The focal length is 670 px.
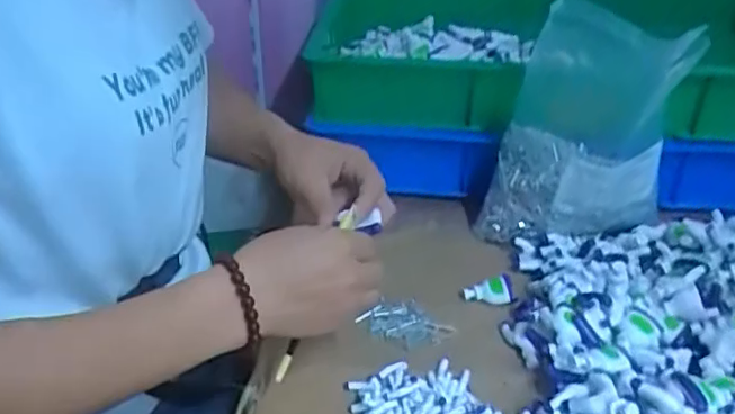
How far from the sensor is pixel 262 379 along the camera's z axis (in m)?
0.482

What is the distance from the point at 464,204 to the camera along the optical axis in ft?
2.385

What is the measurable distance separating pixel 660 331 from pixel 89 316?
1.279 feet

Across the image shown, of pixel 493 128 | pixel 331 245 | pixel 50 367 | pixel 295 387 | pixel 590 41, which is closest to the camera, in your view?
pixel 50 367

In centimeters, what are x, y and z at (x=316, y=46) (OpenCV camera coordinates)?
(-6.6, -20.8, 86.5)

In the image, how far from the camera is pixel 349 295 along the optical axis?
0.429 meters

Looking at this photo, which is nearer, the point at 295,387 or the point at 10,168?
the point at 10,168

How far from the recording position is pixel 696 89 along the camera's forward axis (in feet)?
2.172

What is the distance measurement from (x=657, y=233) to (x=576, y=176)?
0.113 metres

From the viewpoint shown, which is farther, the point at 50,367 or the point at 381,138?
the point at 381,138

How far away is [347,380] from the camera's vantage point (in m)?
0.486

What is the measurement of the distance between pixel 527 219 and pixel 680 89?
7.70 inches

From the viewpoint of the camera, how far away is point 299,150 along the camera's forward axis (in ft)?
1.748

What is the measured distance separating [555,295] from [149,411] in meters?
0.318

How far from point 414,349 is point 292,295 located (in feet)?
0.537

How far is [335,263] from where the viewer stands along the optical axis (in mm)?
412

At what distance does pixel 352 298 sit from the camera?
0.431 m

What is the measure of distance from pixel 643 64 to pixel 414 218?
0.818 ft

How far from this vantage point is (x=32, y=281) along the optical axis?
1.297 ft

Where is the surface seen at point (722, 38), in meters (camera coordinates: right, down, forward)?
(0.518, -0.247, 1.020)

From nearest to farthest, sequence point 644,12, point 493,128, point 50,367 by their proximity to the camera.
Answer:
point 50,367, point 493,128, point 644,12

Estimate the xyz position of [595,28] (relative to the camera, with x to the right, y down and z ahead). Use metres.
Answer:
(0.197, -0.155, 0.595)
